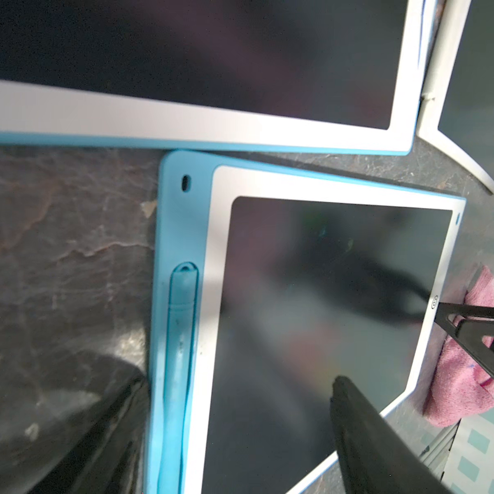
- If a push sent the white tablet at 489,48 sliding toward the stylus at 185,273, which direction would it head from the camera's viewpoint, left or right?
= left
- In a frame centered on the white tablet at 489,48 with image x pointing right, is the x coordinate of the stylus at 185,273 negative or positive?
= negative
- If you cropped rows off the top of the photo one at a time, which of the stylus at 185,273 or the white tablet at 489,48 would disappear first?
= the white tablet
